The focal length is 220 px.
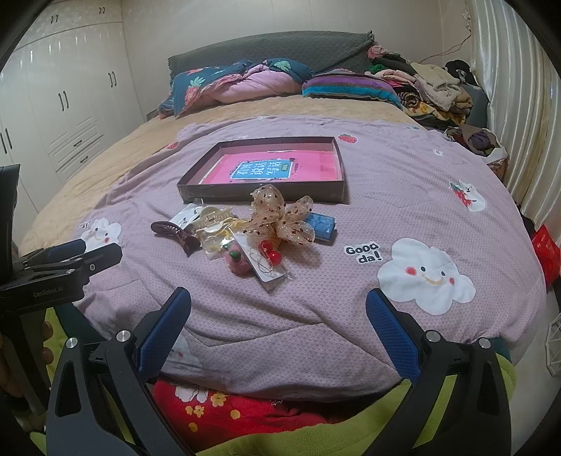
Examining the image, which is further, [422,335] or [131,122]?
[131,122]

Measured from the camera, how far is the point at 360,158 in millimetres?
450

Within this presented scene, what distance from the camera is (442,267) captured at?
0.22 metres

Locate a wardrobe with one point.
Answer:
(63,105)

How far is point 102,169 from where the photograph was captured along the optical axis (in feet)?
2.44

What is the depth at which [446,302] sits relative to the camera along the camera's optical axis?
193 mm

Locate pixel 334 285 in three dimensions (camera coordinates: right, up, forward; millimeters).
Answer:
(64, -62, 234)

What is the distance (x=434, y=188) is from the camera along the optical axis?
0.34 metres

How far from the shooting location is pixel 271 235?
0.26 metres

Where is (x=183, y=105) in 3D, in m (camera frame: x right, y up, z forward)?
(-0.662, 0.870, 1.204)

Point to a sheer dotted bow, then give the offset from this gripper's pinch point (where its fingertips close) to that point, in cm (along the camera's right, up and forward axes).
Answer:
(281, 218), offset (0.2, 5.3, 15.6)

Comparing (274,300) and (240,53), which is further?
(240,53)

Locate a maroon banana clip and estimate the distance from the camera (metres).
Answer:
(175, 233), 0.299 metres

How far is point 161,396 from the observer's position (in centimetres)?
24.7

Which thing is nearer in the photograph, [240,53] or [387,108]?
[387,108]

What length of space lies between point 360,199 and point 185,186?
314 mm

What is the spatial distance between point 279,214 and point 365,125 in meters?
0.58

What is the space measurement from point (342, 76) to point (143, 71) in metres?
2.52

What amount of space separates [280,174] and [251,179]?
0.06 metres

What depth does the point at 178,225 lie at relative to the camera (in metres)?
0.32

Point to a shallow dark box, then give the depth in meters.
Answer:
(196,191), 0.370 meters

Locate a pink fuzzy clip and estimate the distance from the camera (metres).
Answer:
(237, 261), 0.247 metres
